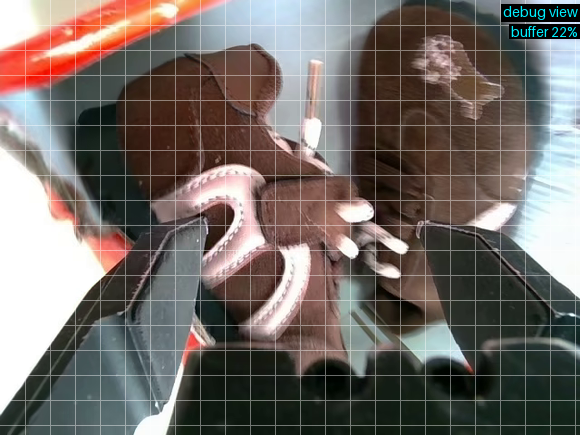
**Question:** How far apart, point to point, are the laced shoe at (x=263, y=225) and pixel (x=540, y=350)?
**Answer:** 7.6 cm.

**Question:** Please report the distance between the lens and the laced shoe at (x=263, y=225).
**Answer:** 11.2 cm.

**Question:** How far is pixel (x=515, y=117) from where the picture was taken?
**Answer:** 12.1 cm.

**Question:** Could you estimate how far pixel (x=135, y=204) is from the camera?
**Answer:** 11.1 cm.

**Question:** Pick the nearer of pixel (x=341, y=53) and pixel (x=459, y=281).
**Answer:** Pixel (x=459, y=281).

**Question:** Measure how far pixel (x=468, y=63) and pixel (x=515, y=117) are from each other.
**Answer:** 2.5 cm.

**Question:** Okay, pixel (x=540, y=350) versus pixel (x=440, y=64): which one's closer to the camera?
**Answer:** Pixel (x=540, y=350).

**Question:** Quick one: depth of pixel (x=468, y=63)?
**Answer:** 12.0 cm.

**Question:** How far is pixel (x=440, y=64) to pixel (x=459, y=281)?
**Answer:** 8.1 cm.

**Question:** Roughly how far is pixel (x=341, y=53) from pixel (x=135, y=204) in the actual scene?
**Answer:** 9.8 cm.

